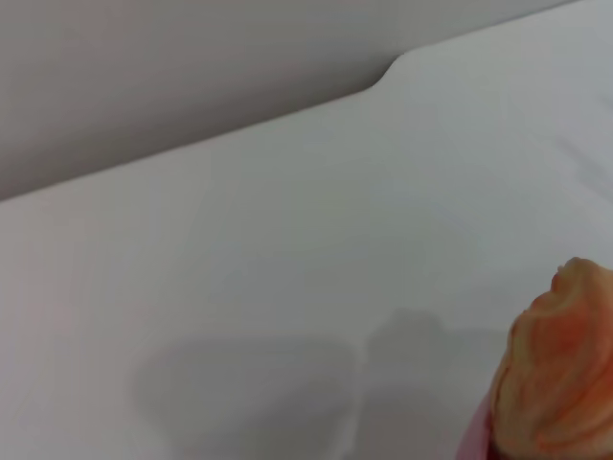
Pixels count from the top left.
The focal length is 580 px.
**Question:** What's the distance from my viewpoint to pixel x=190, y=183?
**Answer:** 34.8 centimetres

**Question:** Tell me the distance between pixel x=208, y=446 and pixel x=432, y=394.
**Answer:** 10.7 centimetres

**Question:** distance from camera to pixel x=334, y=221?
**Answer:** 33.8 centimetres

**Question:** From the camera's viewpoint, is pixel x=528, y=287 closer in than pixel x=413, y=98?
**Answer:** Yes

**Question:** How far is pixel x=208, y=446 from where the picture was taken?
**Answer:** 25.6 centimetres

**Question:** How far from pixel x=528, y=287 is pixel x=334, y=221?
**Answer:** 11.2 centimetres

